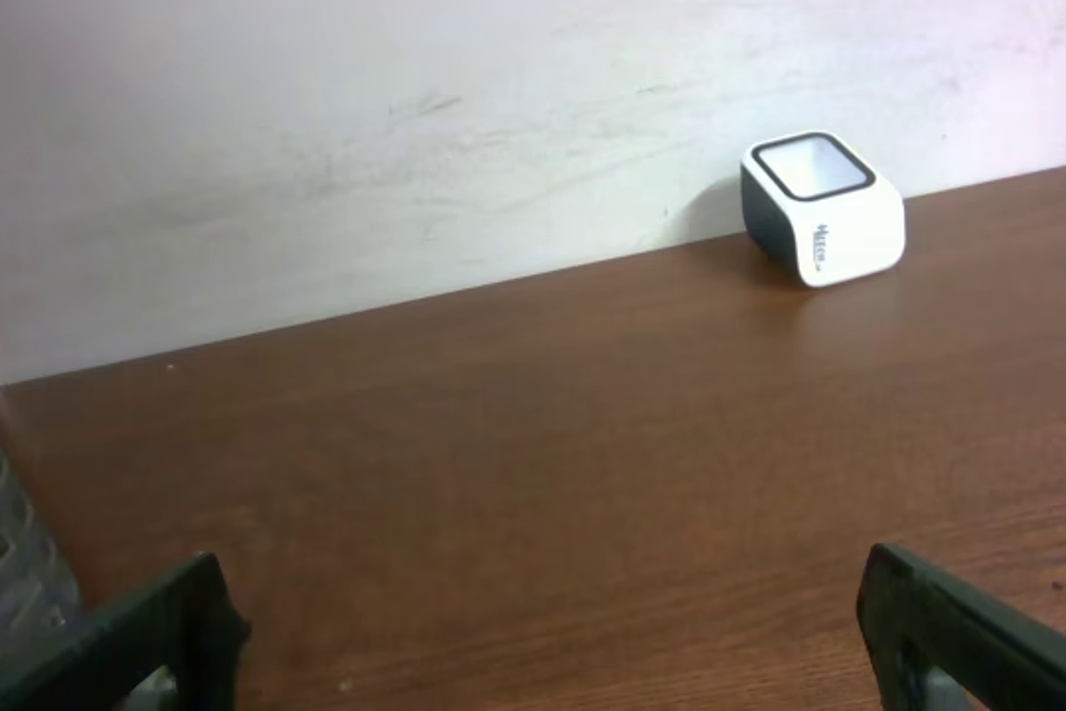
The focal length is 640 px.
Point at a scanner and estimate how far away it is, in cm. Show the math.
Pixel: (822, 208)
Opposite edges: (745, 226), (894, 189)
Span in the image = sqrt((894 - 745)^2 + (226 - 189)^2) = 154 px
Physical span ≈ 12.1 cm
Depth = focal length * physical span / span in the image = 640 * 12.1 / 154 = 50.3 cm
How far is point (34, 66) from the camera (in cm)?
51.7
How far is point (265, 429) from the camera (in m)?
0.48
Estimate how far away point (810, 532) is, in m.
0.31
